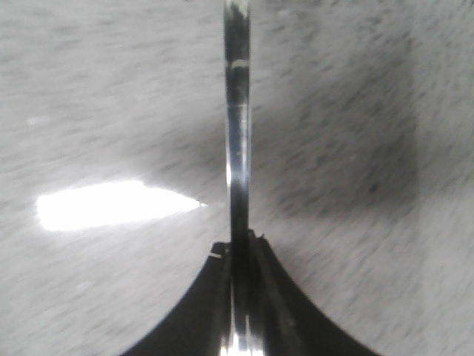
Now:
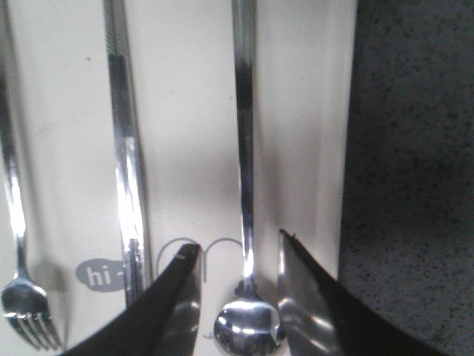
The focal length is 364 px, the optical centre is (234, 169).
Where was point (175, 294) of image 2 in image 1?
on the gripper
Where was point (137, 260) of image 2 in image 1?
out of view
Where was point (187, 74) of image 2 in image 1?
out of view
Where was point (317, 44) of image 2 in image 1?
out of view
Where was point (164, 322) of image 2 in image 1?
on the gripper
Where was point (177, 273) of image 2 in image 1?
on the gripper
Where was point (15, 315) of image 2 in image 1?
out of view
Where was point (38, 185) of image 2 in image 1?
out of view
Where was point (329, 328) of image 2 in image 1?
on the gripper
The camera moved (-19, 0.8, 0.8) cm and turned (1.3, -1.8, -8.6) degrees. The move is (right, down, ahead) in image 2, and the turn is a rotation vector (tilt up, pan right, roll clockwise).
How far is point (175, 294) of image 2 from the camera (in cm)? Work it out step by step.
Match in image 1: it moves with the camera, so can't triangulate
Depth by eye ≈ 8.2 cm
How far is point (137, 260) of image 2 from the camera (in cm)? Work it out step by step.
Match in image 1: out of view, so can't triangulate
Depth by eye ≈ 18.0 cm
